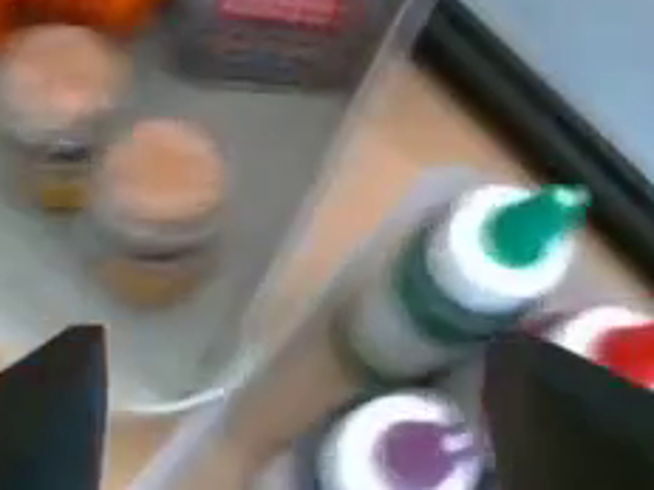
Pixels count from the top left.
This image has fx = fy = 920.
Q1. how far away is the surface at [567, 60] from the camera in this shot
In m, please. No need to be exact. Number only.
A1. 1.4

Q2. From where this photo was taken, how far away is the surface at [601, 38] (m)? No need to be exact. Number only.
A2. 1.4

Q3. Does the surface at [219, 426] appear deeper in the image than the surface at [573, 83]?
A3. no

